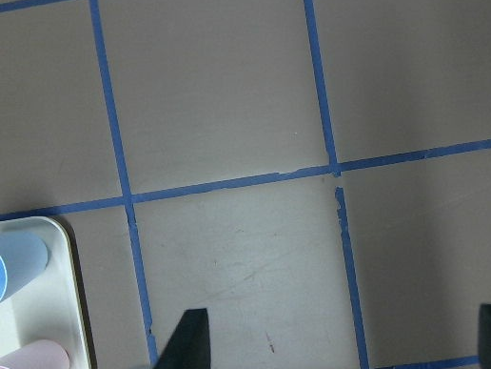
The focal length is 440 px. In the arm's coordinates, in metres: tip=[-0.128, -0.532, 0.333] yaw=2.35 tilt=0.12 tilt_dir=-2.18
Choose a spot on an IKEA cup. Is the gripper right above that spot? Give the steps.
IKEA cup: at (24, 253)
Going straight down, the gripper lands at: (327, 208)
Gap right in the image ~ -0.321 m
Gap up in the image ~ -0.035 m
Image right, in the arm's axes = (cos(yaw), sin(yaw)) = (cos(2.35), sin(2.35)) = (-0.703, 0.711)
Image up, in the arm's axes = (-sin(yaw), cos(yaw)) = (-0.711, -0.703)
Move = gap right * image right + gap up * image up = -0.321 * (-0.703, 0.711) + (-0.035) * (-0.711, -0.703) = (0.251, -0.204) m
Target = tip + move = (-0.128, -0.532) + (0.251, -0.204) = (0.123, -0.736) m
Length of the move = sqrt(0.251**2 + (-0.204)**2) = 0.323 m
Lined up (within 0.02 m)? 0.323 >= 0.02, so no
